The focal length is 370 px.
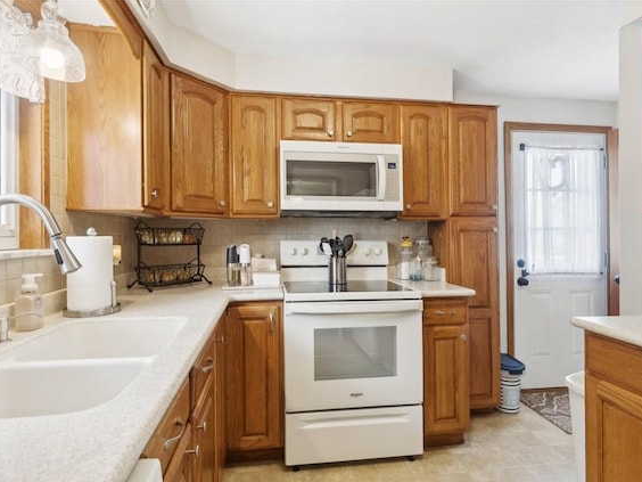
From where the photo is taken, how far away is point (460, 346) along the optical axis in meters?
2.15

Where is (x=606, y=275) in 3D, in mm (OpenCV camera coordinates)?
(2382, 285, 3056)

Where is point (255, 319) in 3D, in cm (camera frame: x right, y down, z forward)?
(-36, 43, 200)

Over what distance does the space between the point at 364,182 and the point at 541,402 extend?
2148 millimetres

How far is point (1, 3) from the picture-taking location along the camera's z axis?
1.07 meters

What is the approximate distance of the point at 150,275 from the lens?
220 centimetres

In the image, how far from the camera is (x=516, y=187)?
2.99m

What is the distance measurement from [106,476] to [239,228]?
220 cm

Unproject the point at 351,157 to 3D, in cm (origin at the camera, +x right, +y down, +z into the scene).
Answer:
(19, -53, 232)

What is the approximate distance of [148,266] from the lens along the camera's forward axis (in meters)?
2.37

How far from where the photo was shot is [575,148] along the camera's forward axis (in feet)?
10.0

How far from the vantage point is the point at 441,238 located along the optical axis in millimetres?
2587

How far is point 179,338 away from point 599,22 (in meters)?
2.62

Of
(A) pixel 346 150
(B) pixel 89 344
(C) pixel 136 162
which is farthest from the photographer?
(A) pixel 346 150

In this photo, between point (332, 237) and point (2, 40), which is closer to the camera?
point (2, 40)

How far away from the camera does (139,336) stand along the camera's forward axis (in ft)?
4.69

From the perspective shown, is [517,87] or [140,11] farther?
[517,87]

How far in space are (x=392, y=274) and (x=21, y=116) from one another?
7.46 feet

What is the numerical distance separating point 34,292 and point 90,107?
2.95 ft

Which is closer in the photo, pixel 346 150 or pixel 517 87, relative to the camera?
pixel 346 150

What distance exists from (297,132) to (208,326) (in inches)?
57.8

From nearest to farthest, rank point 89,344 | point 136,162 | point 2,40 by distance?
point 2,40 < point 89,344 < point 136,162

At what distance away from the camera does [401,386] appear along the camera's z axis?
2034 mm
